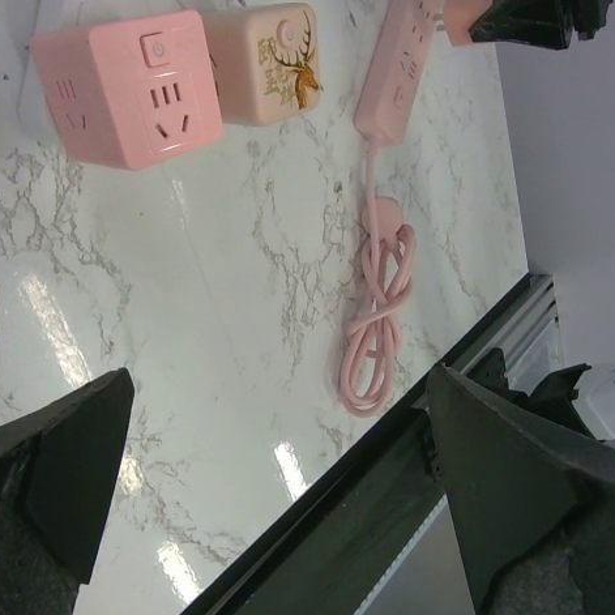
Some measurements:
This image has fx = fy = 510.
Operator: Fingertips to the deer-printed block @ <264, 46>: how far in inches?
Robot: 7.7
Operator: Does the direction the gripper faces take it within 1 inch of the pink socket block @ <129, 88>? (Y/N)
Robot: N
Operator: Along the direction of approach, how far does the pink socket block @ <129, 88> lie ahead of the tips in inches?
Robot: 5.2
